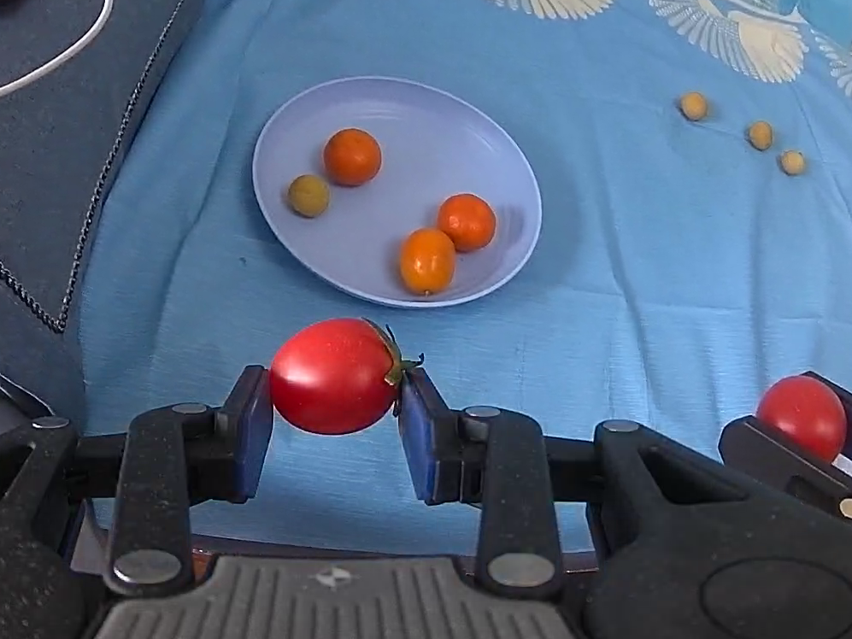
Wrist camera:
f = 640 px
[request] If you convert top-origin pixel y to y-up coordinates using y' = height - y, which has the larger y', the yellow-green fruit at (308,196) or the red tomato at (333,376)?
[a] the yellow-green fruit [b] the red tomato
[reply] [a] the yellow-green fruit
[request] Would the cloth at (699,299) mostly fit inside a crop of the image's right half?
[a] no [b] yes
[reply] [b] yes
[request] If the camera swivels sideways, in which direction, left or right, does the cloth at (699,299) get centred before it is lost?
[a] left [b] right
[reply] [b] right
[request] Cutting a taut straight cable from the camera to each object, which object, the red tomato at (333,376) or the yellow-green fruit at (308,196), gets the shorter cable?
[a] the red tomato [b] the yellow-green fruit
[reply] [a] the red tomato
